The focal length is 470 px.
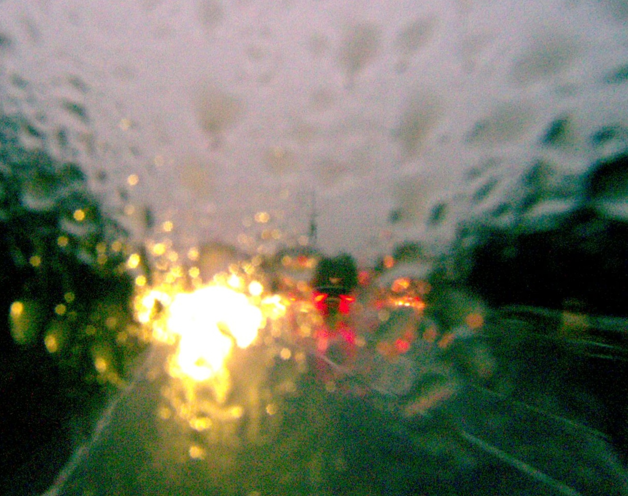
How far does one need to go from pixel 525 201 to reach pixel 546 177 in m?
1.69

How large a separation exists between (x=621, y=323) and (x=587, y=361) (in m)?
9.69

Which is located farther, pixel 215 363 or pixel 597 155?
pixel 597 155

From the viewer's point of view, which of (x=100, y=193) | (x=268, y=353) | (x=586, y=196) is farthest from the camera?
(x=100, y=193)

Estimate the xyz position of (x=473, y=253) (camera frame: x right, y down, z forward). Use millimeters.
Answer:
(10963, 656, 38777)

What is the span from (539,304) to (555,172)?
715cm

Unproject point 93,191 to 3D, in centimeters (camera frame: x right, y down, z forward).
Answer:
(-2661, -695, 5309)

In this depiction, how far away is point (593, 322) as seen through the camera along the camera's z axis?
67.5 feet

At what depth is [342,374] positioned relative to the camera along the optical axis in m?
8.97

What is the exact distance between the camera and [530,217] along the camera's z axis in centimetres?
2952

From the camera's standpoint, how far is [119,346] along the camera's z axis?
540 inches

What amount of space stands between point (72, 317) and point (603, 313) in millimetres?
23303

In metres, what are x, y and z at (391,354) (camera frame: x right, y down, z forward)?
(1.63, 2.54, 11.59)

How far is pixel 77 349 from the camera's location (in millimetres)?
14057

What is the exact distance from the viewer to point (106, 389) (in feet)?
25.4

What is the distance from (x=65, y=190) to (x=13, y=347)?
35.2m

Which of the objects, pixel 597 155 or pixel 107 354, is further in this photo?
pixel 597 155

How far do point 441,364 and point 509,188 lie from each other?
2193 cm

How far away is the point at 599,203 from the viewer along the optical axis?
78.5 feet

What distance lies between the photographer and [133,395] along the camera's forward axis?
7220mm

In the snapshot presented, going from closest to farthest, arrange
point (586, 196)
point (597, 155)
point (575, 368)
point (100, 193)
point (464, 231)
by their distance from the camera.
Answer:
point (575, 368)
point (597, 155)
point (586, 196)
point (464, 231)
point (100, 193)

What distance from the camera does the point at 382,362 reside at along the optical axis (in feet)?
35.1

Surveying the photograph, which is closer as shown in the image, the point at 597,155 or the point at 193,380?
the point at 193,380
